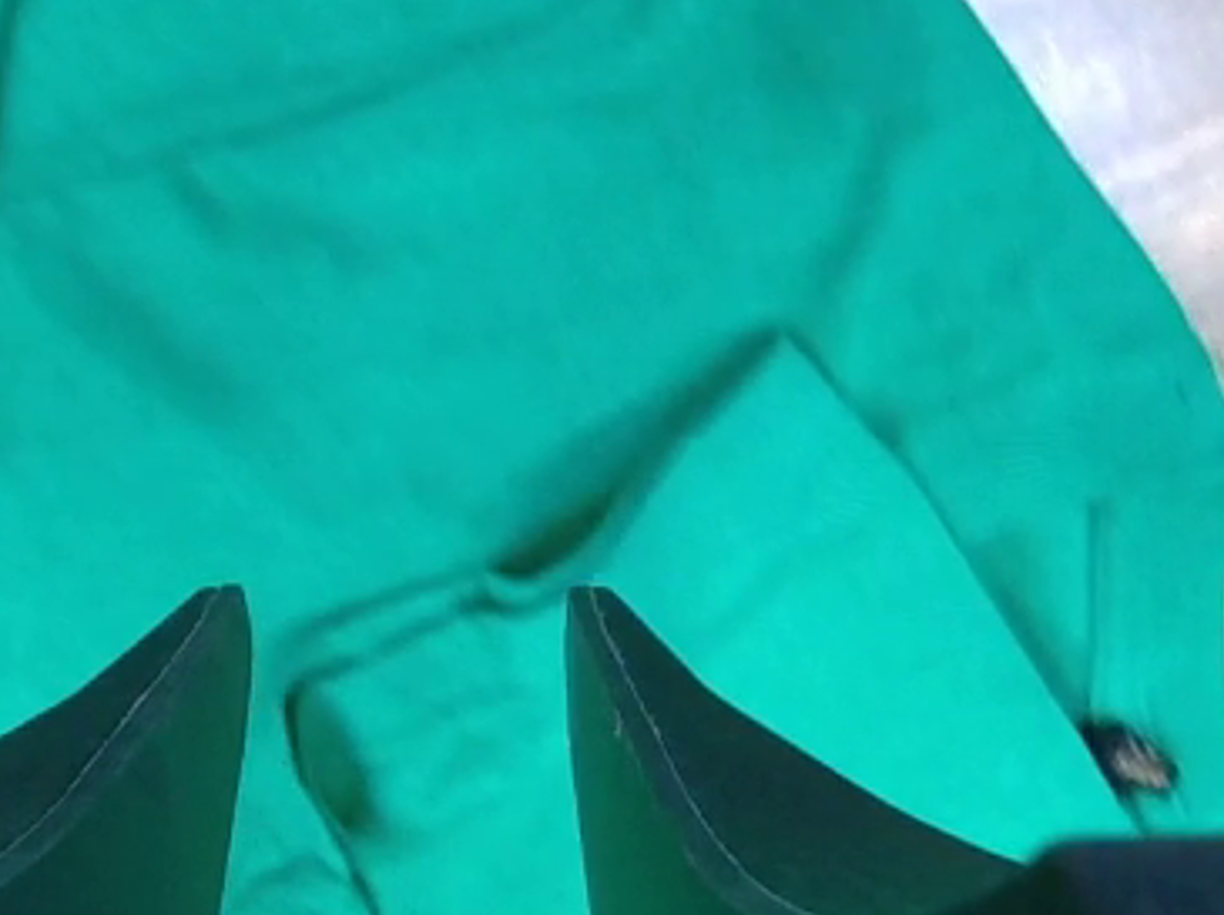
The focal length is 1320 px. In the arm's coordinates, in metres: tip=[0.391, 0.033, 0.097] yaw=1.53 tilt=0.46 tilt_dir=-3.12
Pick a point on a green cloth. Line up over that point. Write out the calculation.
Green cloth: at (347, 122)
Where the gripper would land: (433, 366)
Gap right in the picture ≈ -0.014 m
Gap up in the picture ≈ 0.041 m
Picture right, in the arm's axes = (cos(yaw), sin(yaw)) = (cos(1.53), sin(1.53)) = (0.041, 0.999)
Picture up, in the arm's axes = (-sin(yaw), cos(yaw)) = (-0.999, 0.041)
Move = gap right × picture right + gap up × picture up = -0.014 × (0.041, 0.999) + 0.041 × (-0.999, 0.041) = (-0.042, -0.012) m
Goal = tip + move = (0.391, 0.033) + (-0.042, -0.012) = (0.349, 0.021) m
Distance to move = √((-0.042)² + (-0.012)²) = 0.044 m
Already lined up (within 0.02 m)? 0.044 ≥ 0.02, so no
